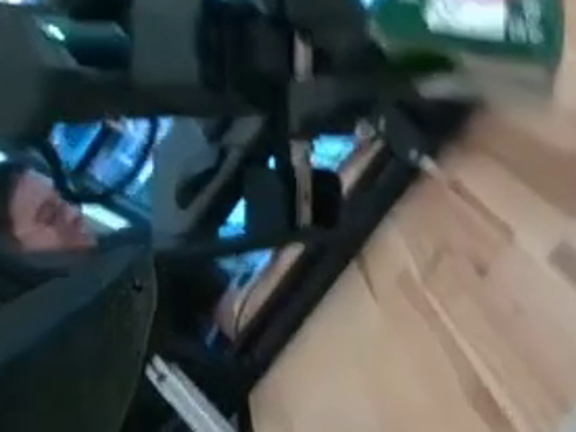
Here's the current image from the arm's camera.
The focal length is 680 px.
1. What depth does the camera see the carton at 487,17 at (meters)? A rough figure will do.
0.28m.
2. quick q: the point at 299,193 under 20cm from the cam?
No.
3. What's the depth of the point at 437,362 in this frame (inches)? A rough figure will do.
20in.
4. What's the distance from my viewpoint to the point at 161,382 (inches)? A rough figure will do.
27in.
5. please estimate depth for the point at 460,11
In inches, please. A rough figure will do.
11in.
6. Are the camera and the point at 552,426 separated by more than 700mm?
No.
